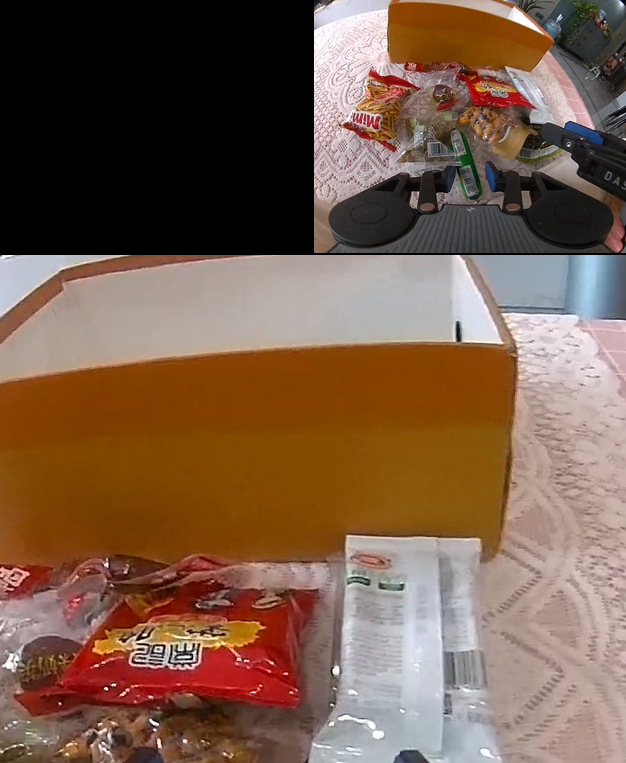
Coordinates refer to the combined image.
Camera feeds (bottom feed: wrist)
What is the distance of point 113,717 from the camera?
234 mm

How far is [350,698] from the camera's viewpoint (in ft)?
0.71

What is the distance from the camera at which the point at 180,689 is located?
8.42 inches

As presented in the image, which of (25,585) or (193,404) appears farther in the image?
(25,585)

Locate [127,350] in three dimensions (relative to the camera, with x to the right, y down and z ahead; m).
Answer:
(-0.141, -0.126, 0.486)

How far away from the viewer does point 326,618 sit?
0.30 m

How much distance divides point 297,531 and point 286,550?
0.50 inches

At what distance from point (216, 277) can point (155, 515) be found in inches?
8.45

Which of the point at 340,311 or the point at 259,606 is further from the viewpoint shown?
the point at 340,311

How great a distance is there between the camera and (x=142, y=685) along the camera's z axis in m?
0.22

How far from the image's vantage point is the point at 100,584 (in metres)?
0.28

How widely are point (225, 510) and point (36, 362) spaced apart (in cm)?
21.2

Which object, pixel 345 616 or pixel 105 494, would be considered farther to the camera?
pixel 105 494

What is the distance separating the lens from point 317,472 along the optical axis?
295mm

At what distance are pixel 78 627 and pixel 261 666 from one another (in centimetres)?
10.0

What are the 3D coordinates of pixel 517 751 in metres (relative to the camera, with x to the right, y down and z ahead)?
(0.081, 0.092, 0.234)

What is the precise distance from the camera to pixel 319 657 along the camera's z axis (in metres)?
0.28
